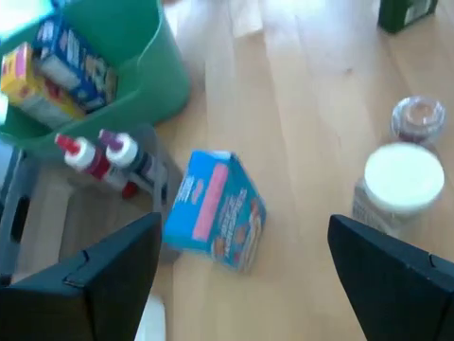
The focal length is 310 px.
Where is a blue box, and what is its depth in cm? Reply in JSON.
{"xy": [218, 210], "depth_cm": 21.5}
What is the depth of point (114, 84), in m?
0.493
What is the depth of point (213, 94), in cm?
42.6
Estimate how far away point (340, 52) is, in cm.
38.3
